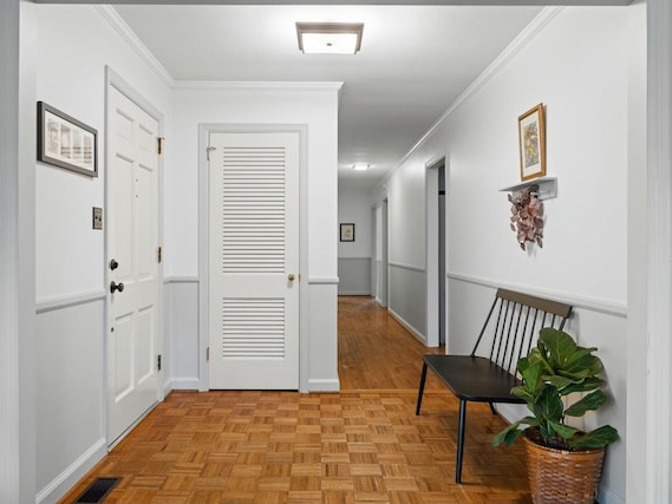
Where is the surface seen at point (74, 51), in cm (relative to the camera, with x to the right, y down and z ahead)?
(-121, -93, 218)

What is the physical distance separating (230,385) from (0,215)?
2.49 metres

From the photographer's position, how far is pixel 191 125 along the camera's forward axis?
3.62 m

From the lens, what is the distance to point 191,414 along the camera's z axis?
10.2 ft

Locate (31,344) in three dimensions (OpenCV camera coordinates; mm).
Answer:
(-987, 298, 1515)

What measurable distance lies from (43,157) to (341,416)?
2.28m

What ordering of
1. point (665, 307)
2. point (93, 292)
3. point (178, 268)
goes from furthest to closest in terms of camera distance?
1. point (178, 268)
2. point (93, 292)
3. point (665, 307)

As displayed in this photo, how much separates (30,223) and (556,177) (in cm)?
233

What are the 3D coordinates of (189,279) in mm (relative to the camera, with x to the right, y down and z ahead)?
(-1122, 208, 3601)

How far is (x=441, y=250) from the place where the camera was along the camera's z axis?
5.48 metres

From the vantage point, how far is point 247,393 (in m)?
3.59

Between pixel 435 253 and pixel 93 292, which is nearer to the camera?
pixel 93 292

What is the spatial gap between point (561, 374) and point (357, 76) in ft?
7.91

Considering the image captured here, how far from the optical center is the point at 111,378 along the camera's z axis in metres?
2.54

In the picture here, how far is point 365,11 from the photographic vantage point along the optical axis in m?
2.43

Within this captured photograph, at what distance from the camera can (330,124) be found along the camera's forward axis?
3.64 metres

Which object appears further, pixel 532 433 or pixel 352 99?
pixel 352 99

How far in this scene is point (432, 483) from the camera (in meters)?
2.24

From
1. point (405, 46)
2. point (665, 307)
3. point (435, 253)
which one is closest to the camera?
point (665, 307)

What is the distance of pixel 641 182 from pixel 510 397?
1.19 metres

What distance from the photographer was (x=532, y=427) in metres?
2.14

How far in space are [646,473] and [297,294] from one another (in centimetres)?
253

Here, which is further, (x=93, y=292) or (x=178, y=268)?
(x=178, y=268)
